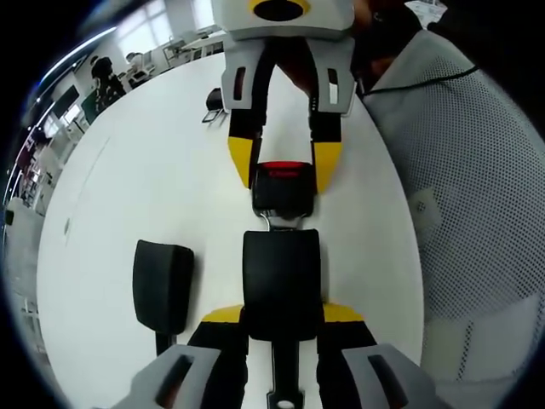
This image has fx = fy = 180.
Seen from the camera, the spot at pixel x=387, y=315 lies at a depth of eleven centimetres.
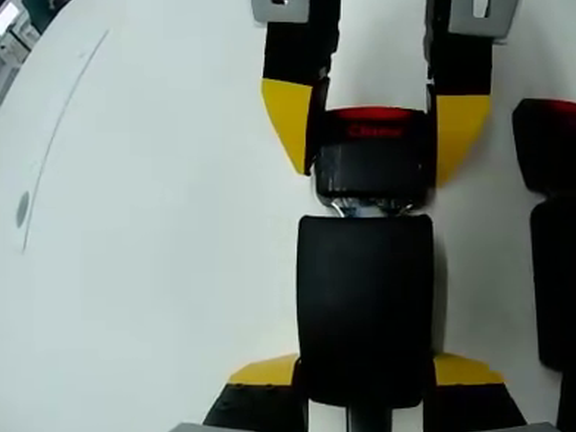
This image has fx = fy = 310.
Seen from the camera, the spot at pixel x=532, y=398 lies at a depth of nine centimetres.
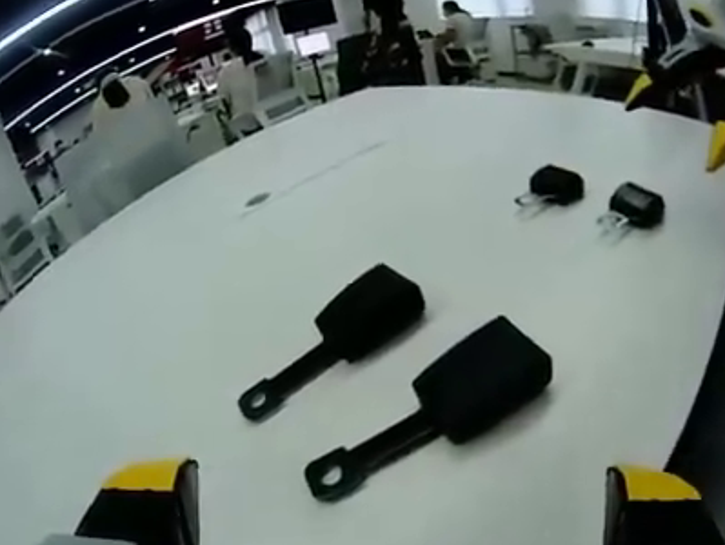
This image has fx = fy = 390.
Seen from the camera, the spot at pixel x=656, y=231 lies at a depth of twenty-nine centimetres.
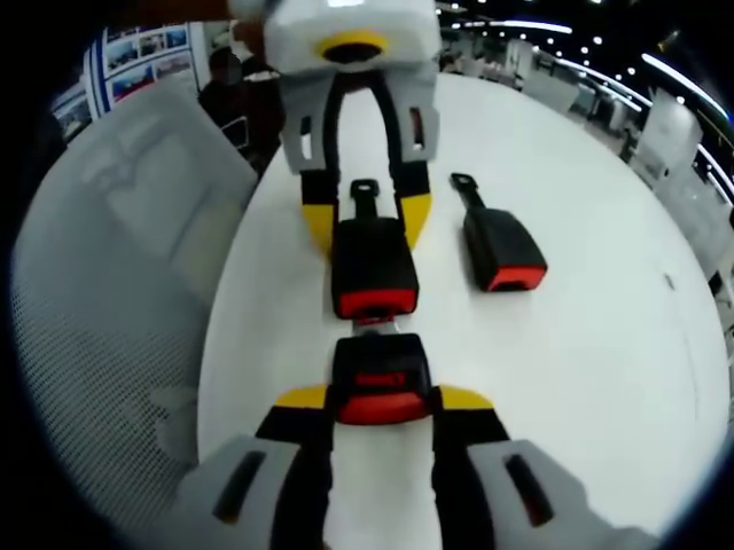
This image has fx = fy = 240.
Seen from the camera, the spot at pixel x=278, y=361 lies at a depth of fourteen centimetres.
